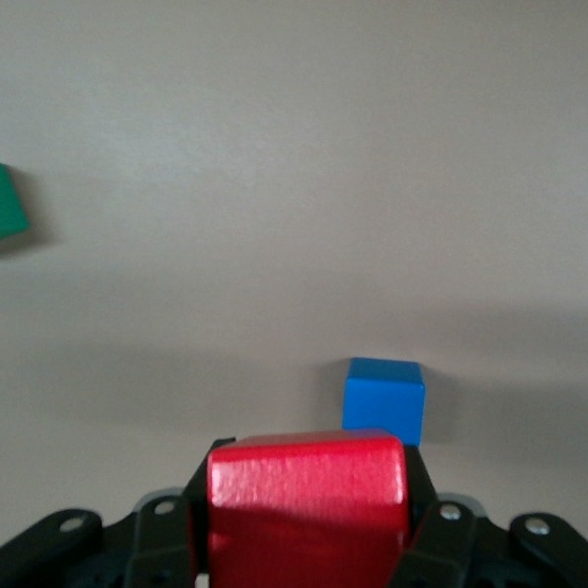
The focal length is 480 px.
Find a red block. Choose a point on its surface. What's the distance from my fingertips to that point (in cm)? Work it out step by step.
Where the fingertips would meet: at (320, 468), depth ≈ 16.4 cm
Red block: at (309, 508), depth ≈ 11.8 cm
Ahead = object depth - fingertip depth = 11.8 - 16.4 = -4.6 cm
Right of the fingertips ≈ 0.0 cm
Down from the fingertips ≈ -0.7 cm
Distance = √(ahead² + right² + down²) = √((-4.6)² + 0.0² + (-0.7)²) = 4.7 cm
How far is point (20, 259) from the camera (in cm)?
34.3
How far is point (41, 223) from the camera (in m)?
0.338
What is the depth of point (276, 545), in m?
0.117
